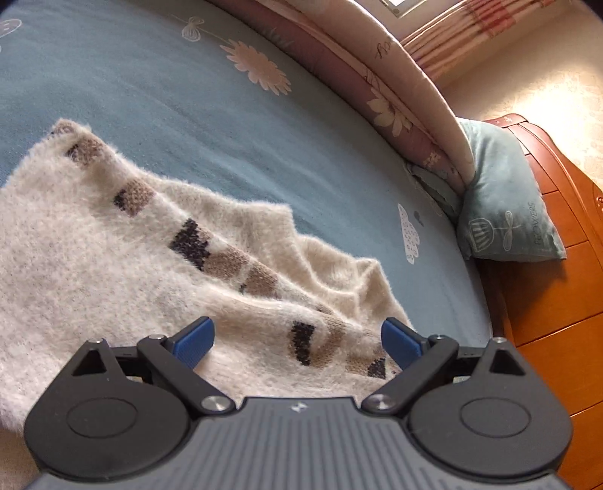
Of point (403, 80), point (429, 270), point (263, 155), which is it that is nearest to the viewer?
point (263, 155)

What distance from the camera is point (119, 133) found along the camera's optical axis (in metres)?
0.183

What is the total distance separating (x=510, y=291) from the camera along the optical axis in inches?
27.71

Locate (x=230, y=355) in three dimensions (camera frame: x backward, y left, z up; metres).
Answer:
(-0.155, 0.040, -0.059)

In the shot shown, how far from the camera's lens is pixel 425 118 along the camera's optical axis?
64.1cm

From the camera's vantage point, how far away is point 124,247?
14.4 centimetres

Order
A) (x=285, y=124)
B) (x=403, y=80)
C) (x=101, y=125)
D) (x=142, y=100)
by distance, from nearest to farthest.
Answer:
(x=101, y=125), (x=142, y=100), (x=285, y=124), (x=403, y=80)

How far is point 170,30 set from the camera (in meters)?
0.282

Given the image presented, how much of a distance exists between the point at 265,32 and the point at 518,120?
1367 millimetres

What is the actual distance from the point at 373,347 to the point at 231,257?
0.470ft

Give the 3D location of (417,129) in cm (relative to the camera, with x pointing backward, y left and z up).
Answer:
(-67.6, -33.1, 34.8)

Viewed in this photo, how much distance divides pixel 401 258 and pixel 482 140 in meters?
0.759

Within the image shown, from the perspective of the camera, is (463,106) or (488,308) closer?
(488,308)

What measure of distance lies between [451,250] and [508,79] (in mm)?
1669

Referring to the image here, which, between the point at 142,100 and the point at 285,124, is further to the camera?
the point at 285,124

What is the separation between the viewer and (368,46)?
1.626 feet

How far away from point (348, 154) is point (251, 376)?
403 mm

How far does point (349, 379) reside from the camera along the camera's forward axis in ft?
0.665

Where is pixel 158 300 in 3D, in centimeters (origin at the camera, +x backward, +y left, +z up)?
(-14.7, 8.0, -2.6)

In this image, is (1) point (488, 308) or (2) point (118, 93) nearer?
(2) point (118, 93)

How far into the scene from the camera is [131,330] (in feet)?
0.421

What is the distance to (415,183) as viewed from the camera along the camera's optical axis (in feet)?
2.292

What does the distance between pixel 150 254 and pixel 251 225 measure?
3.44 inches
